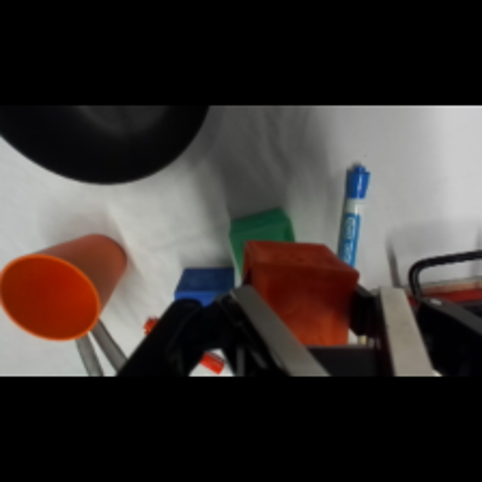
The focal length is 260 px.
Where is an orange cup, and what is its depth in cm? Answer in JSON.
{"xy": [57, 293], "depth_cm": 25.1}
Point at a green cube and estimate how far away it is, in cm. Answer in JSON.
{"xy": [274, 224], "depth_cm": 22.0}
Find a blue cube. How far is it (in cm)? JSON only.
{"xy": [205, 285], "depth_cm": 25.2}
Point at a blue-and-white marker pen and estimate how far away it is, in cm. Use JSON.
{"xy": [358, 179], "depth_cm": 24.2}
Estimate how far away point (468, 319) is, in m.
0.096
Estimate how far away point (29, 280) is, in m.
0.228
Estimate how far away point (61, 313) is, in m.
0.241
